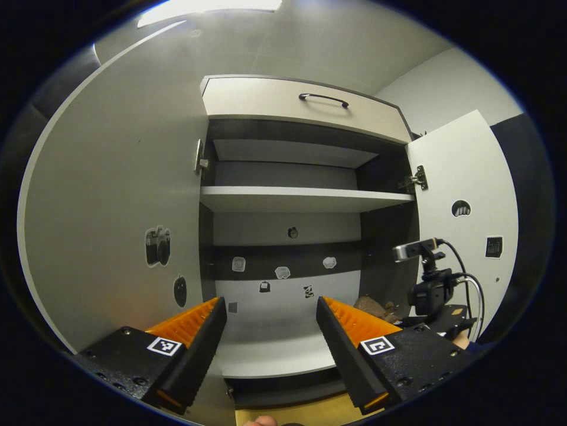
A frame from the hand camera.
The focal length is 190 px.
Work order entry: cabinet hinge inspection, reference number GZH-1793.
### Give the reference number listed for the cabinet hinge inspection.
GZH-1793

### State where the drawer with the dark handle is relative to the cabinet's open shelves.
The drawer is above the open shelves.

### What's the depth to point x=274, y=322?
52.1 cm

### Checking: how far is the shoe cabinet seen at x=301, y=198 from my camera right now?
35.0 cm

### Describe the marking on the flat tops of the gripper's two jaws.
Black-and-white square fiducial markers

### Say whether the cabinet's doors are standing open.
Yes, the cabinet's doors are open.

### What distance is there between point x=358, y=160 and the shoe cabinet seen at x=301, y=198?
32.6 cm

